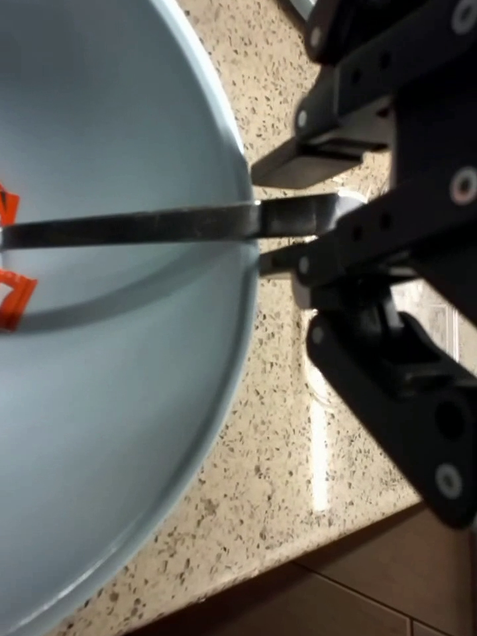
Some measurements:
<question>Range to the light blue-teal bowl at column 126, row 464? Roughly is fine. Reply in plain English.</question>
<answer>The camera sees the light blue-teal bowl at column 126, row 464 at a depth of 15cm.</answer>
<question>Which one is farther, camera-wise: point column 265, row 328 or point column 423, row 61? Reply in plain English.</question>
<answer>Of point column 265, row 328 and point column 423, row 61, the one sitting further away is point column 265, row 328.</answer>
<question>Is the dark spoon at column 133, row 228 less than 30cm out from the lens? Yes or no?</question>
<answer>Yes</answer>
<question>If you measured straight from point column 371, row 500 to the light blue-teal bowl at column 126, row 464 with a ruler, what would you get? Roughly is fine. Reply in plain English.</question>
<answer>Straight-line distance, point column 371, row 500 to the light blue-teal bowl at column 126, row 464: 23cm.</answer>
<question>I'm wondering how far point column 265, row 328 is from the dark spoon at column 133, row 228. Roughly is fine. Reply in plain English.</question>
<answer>Measured point to point, the dark spoon at column 133, row 228 and point column 265, row 328 are 13cm apart.</answer>
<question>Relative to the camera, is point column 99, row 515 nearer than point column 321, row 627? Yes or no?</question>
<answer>Yes</answer>
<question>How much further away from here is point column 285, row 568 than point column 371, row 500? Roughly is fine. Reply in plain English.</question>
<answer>Point column 285, row 568 is more remote from the camera than point column 371, row 500 by 37cm.</answer>
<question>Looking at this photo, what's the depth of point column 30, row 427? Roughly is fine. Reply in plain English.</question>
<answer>The photo places point column 30, row 427 at a depth of 16cm.</answer>
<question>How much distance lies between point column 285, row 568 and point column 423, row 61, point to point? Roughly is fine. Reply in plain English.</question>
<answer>Measured point to point, point column 285, row 568 and point column 423, row 61 are 73cm apart.</answer>
